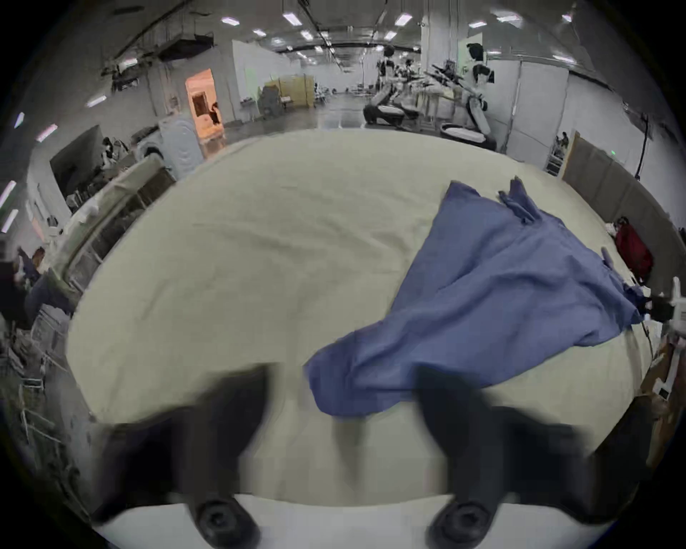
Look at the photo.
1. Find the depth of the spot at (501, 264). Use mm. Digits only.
210
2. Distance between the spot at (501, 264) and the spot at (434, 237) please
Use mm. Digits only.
101
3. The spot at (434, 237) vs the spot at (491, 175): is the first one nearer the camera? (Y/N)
Y.
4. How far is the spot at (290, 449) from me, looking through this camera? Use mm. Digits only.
125
